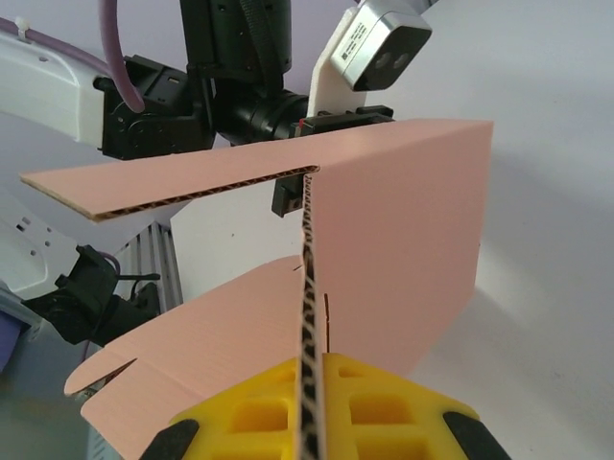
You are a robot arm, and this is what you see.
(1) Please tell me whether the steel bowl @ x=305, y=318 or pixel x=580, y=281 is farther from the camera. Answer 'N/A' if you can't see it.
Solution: N/A
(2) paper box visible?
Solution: yes
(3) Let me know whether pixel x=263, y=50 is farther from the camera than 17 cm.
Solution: yes
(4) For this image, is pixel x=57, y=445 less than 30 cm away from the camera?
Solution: no
